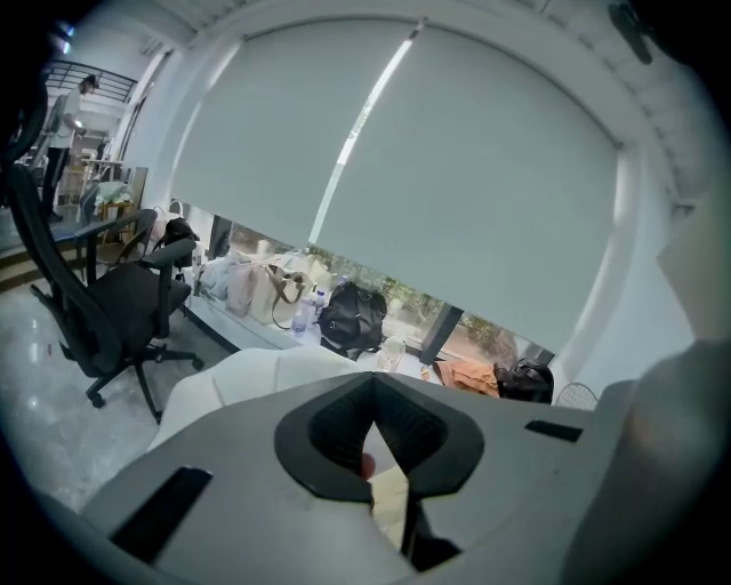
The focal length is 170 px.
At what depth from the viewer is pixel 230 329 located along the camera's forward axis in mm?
827

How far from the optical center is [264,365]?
0.55 m

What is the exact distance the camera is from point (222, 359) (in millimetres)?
809

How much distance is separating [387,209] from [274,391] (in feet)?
2.87

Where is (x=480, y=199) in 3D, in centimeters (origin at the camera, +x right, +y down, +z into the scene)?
(51.3, -42.4, 65.5)

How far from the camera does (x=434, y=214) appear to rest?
706 mm

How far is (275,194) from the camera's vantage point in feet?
2.56

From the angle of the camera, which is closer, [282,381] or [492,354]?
[282,381]

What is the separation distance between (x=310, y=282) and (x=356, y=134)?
786 mm

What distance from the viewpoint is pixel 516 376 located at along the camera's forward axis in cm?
74.8

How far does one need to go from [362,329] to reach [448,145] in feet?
3.15

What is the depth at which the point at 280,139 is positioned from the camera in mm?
699

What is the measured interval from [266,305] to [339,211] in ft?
1.83

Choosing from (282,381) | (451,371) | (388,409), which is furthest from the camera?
(451,371)

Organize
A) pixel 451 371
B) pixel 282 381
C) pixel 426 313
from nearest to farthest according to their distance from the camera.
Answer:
1. pixel 282 381
2. pixel 451 371
3. pixel 426 313

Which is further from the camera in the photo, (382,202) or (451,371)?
(451,371)

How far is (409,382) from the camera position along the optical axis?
0.298 feet

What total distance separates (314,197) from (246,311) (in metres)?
0.64

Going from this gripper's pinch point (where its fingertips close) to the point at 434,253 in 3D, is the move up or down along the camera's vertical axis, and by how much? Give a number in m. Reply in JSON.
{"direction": "up", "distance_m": 0.230}

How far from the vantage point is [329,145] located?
2.249 feet

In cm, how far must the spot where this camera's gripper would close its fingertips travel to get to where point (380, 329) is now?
78.1

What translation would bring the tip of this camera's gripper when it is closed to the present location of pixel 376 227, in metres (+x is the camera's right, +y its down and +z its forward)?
(0.028, -0.345, 0.649)

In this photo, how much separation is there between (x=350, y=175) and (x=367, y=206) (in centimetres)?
17.5

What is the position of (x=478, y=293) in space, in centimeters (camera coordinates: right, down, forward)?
(53.4, 0.7, 76.0)

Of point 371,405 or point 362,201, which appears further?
point 362,201

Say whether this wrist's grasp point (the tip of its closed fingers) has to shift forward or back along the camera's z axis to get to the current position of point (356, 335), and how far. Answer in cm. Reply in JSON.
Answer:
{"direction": "forward", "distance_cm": 68.6}

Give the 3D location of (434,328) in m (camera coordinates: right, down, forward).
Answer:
(0.380, 0.212, 0.942)
